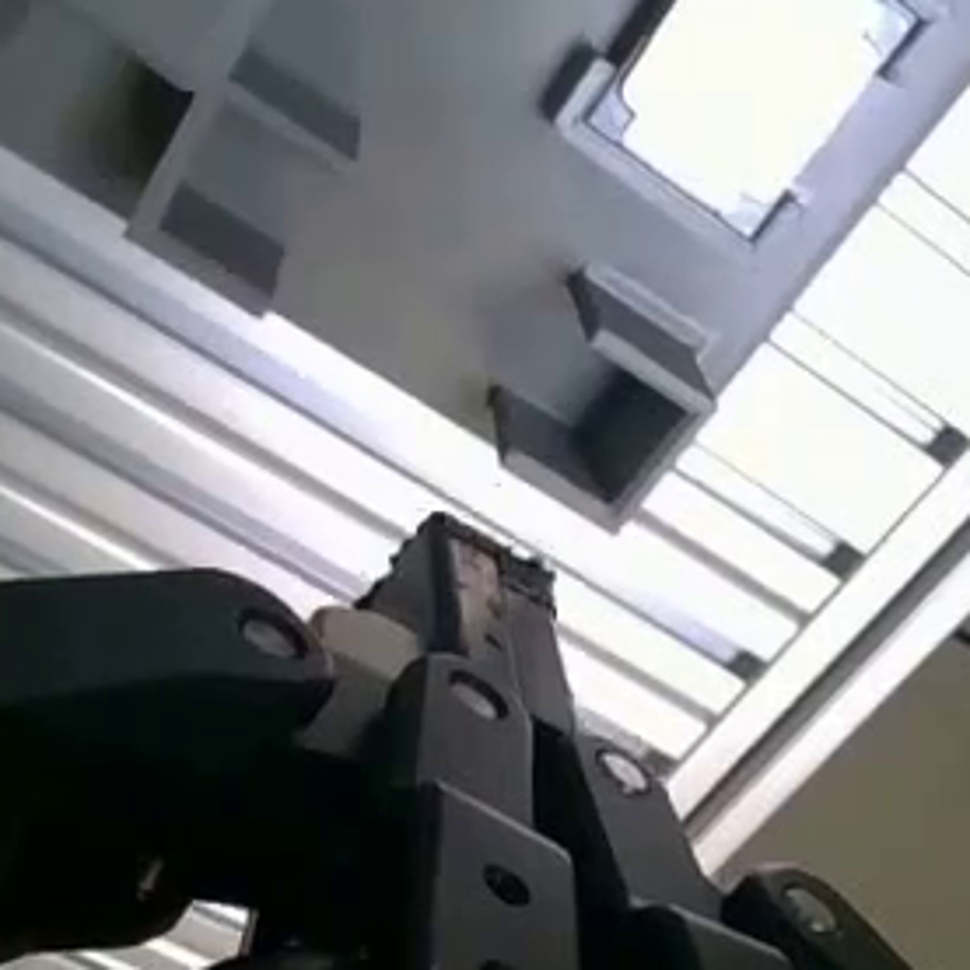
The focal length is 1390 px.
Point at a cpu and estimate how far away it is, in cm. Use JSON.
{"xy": [751, 64], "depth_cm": 28.4}
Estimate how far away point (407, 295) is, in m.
0.325
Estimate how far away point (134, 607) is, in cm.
10.5
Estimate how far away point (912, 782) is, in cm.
142.3
